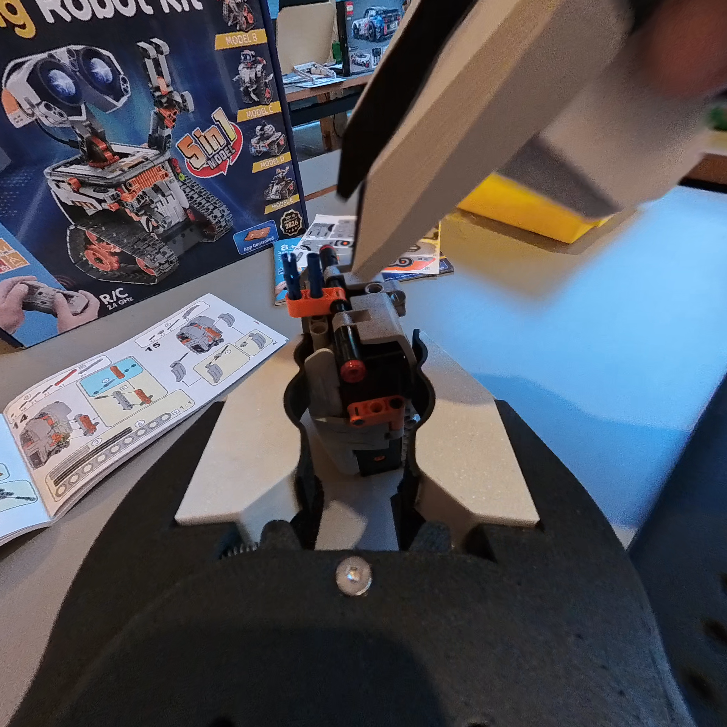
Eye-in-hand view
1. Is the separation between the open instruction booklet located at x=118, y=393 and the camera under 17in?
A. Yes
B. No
A. Yes
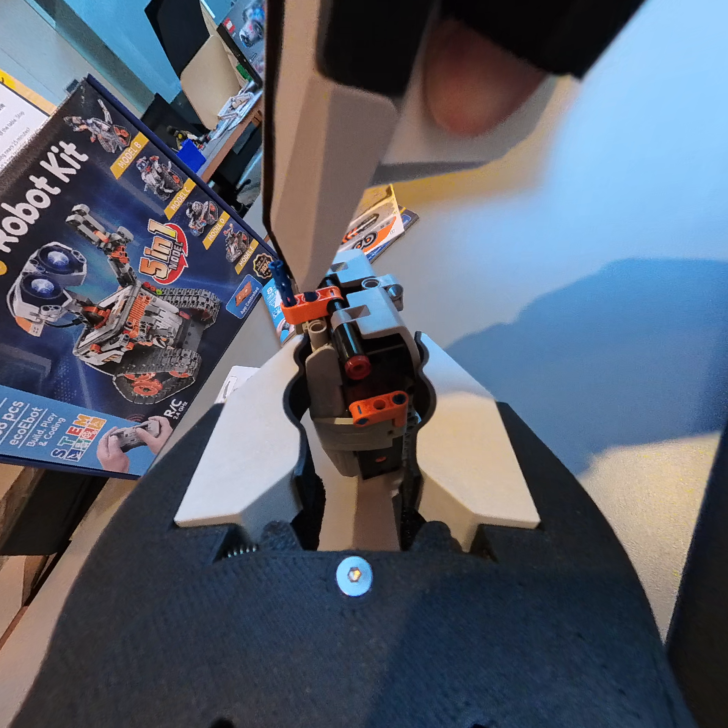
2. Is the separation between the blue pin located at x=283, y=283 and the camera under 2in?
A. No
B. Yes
A. No
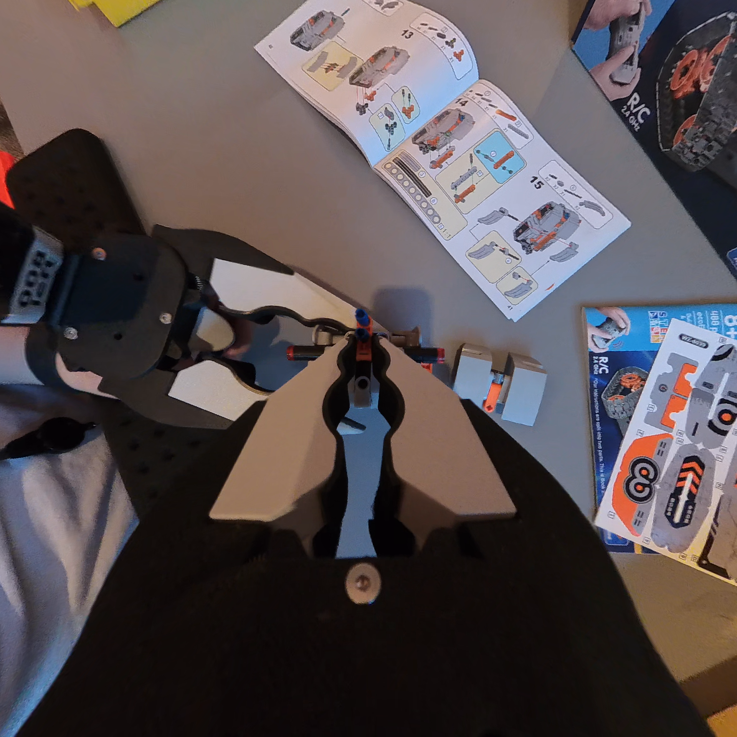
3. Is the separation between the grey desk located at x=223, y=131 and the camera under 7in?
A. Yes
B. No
B. No
